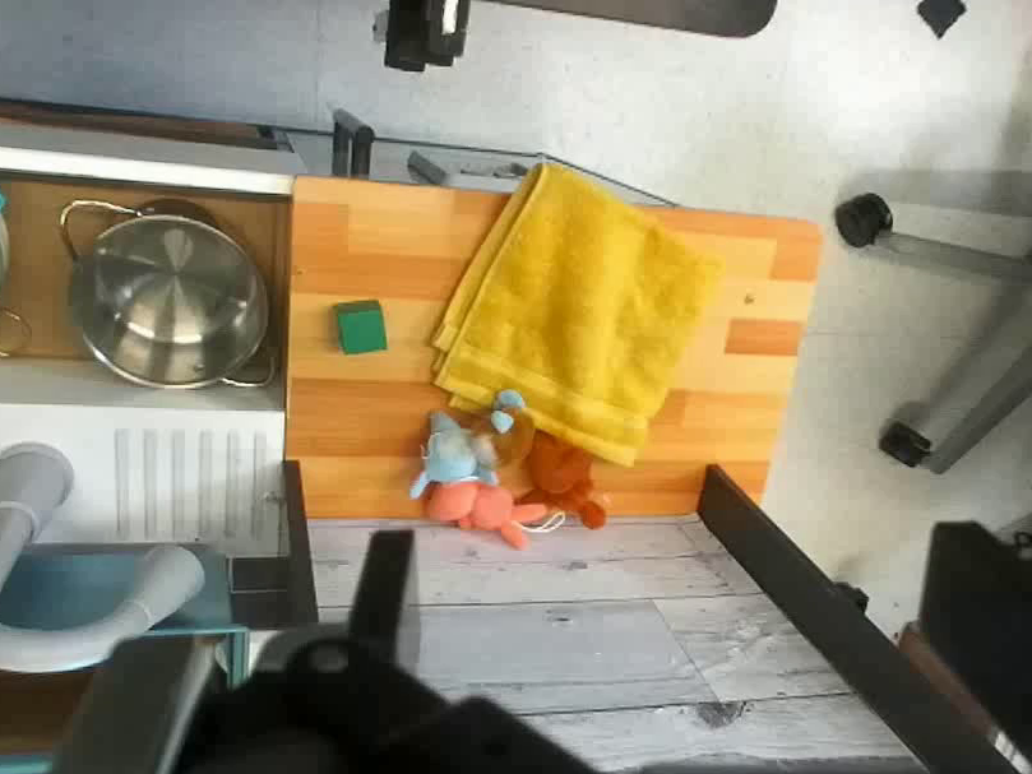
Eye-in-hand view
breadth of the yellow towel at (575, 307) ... 165 mm.
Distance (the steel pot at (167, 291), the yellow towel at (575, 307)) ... 287 mm.
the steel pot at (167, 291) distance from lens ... 658 mm.
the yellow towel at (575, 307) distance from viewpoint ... 653 mm.
